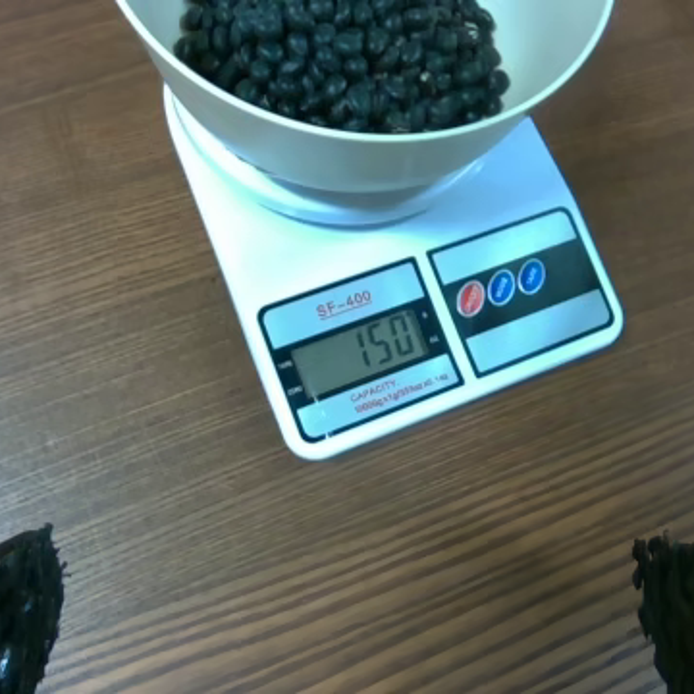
TCP correction for the white bowl @ column 332, row 160 (cm; use signs: + is right and up):
-1.0, 4.0
fingertips to the scale @ column 423, row 295 (cm):
16.8
the white bowl @ column 332, row 160 along-axis offset from the fingertips (cm):
12.1
